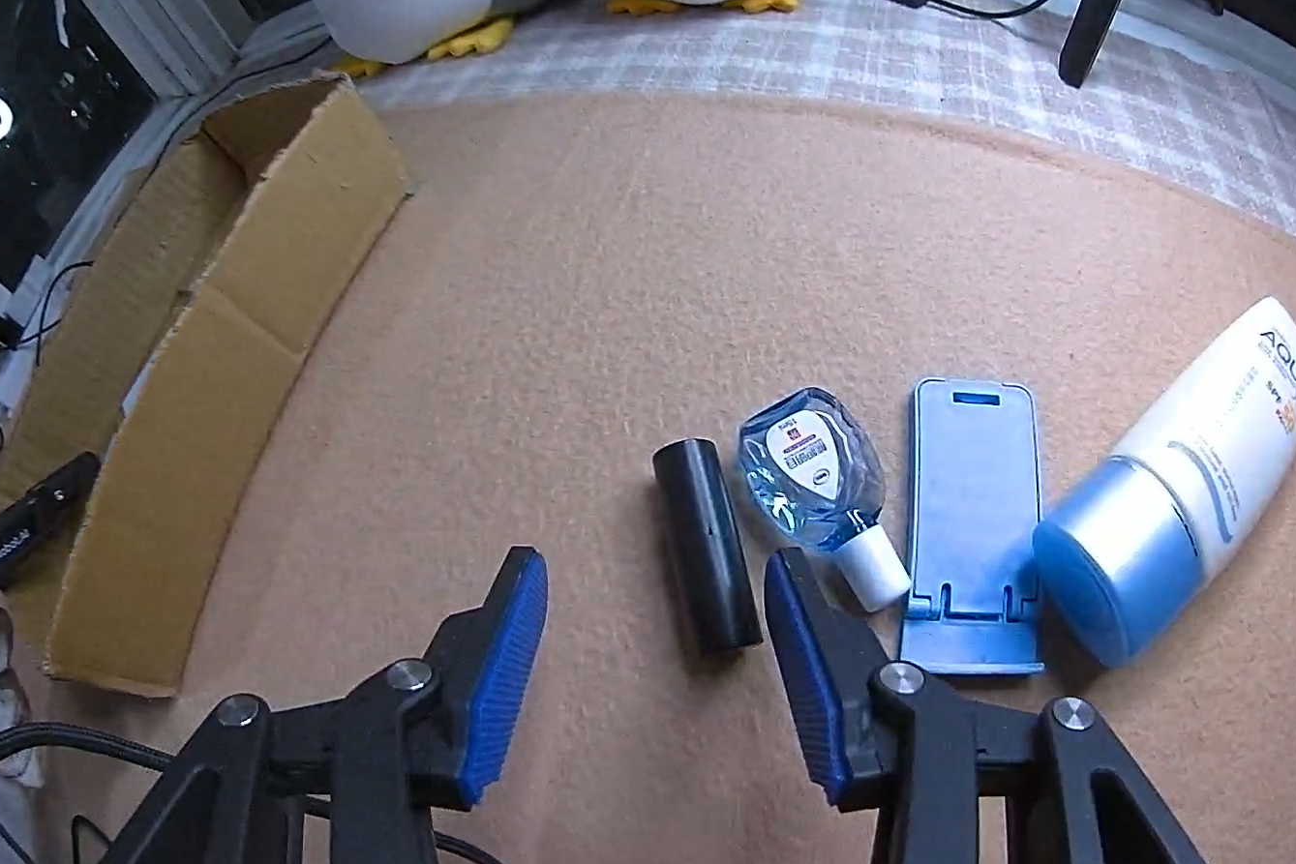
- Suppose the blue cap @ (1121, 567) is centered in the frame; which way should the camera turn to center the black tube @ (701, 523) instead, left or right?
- left
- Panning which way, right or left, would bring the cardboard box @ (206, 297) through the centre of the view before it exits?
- left
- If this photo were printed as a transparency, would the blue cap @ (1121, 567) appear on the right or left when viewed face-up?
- right
